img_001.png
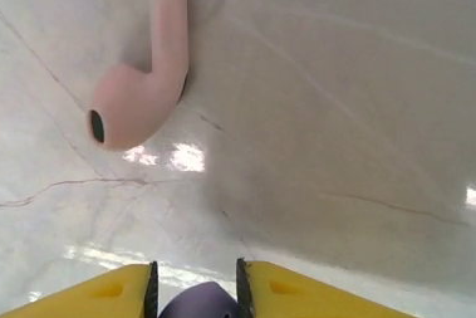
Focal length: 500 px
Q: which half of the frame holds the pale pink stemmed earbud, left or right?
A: left
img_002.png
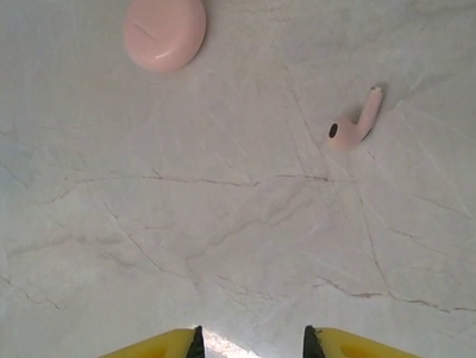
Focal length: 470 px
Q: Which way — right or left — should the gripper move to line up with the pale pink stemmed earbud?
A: right
